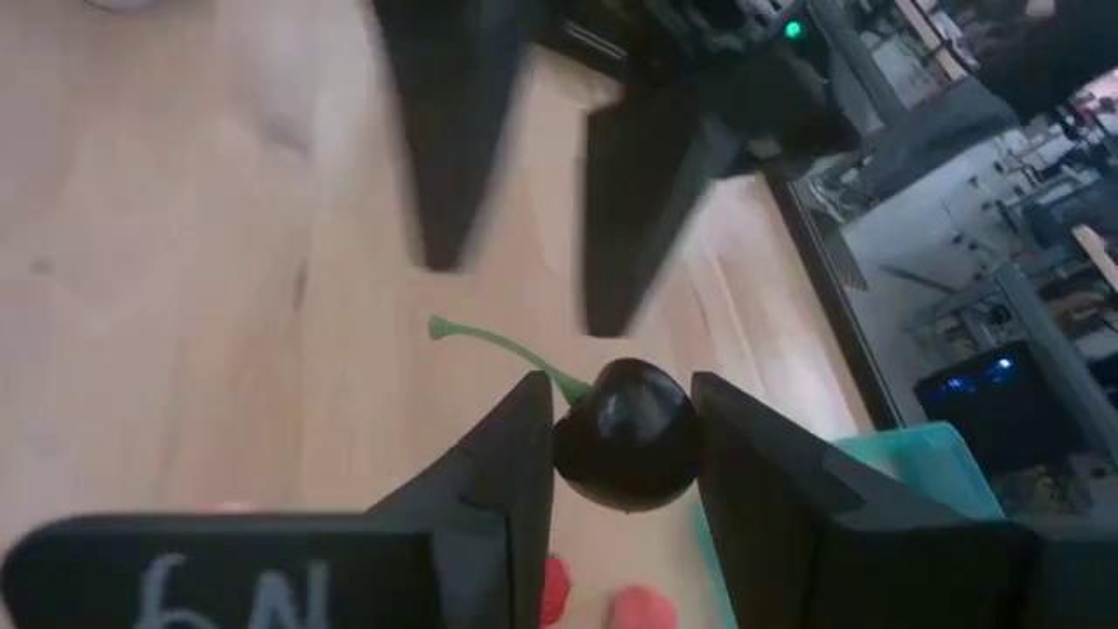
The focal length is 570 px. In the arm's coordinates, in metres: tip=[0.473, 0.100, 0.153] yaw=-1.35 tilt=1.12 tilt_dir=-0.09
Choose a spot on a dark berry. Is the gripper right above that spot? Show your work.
Dark berry: at (631, 434)
Where the gripper would land: (614, 409)
Offset right in the image ≈ -0.004 m
Offset up in the image ≈ -0.010 m
Image right, in the arm's axes = (cos(yaw), sin(yaw)) = (cos(-1.35), sin(-1.35)) = (0.219, -0.976)
Image up, in the arm's axes = (-sin(yaw), cos(yaw)) = (0.976, 0.219)
Move = offset right × image right + offset up × image up = -0.004 × (0.219, -0.976) + (-0.010) × (0.976, 0.219) = (-0.011, 0.002) m
New position = tip + move = (0.473, 0.100) + (-0.011, 0.002) = (0.462, 0.102) m
Distance to move = √((-0.011)² + 0.002²) = 0.011 m
Lined up (within 0.02 m)? 0.011 < 0.02, so yes
